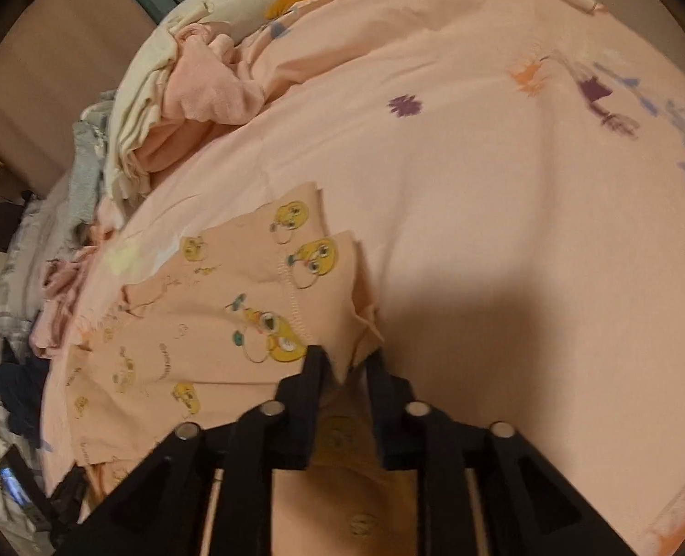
Query: How far away from the viewer does point column 188, row 373 sit?
(a) 158 millimetres
(b) 445 millimetres
(c) 746 millimetres
(d) 265 millimetres
Result: a
Query: How far away from the viewer does point column 518, row 328 sit?
(a) 160 millimetres
(b) 105 millimetres
Result: b
Query: How far away from the viewer does point column 210, row 239 sit?
(a) 124 millimetres
(b) 207 millimetres
Result: b
Query: How far away from the viewer does point column 406, row 120 sit?
(a) 81 millimetres
(b) 182 millimetres
(c) 121 millimetres
(d) 54 millimetres
Result: b
Query: How far away from the viewer does point column 262, row 234 sit?
(a) 68 millimetres
(b) 181 millimetres
(c) 111 millimetres
Result: b
Query: How far away from the viewer does point column 493, row 160 sit?
(a) 325 millimetres
(b) 492 millimetres
(c) 215 millimetres
(d) 142 millimetres
Result: d
